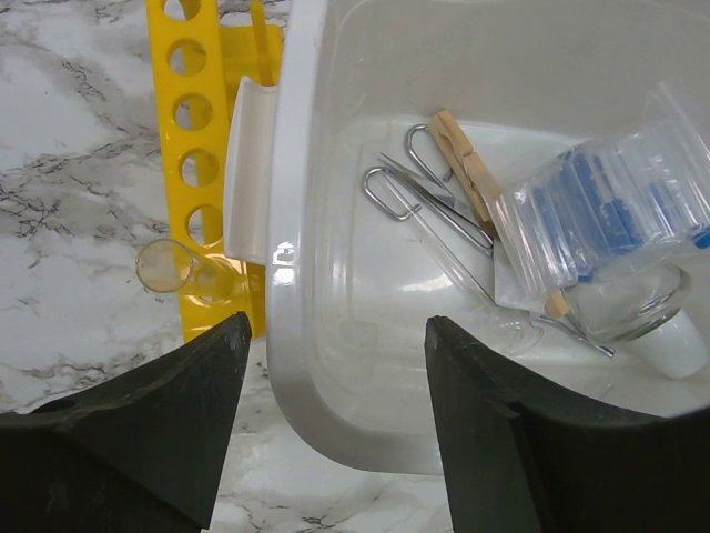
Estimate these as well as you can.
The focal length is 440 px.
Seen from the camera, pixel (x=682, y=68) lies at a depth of 26.0 cm.
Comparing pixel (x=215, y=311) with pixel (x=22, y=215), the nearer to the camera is pixel (x=215, y=311).
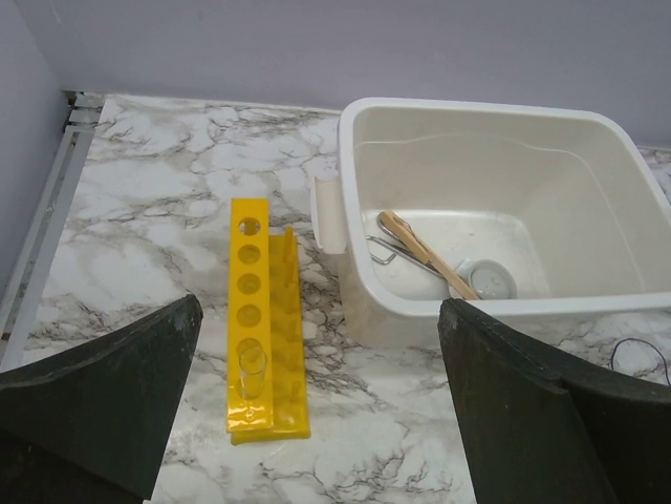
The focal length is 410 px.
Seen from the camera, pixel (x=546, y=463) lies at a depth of 7.4 cm.
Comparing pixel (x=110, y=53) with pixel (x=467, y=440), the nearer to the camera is pixel (x=467, y=440).
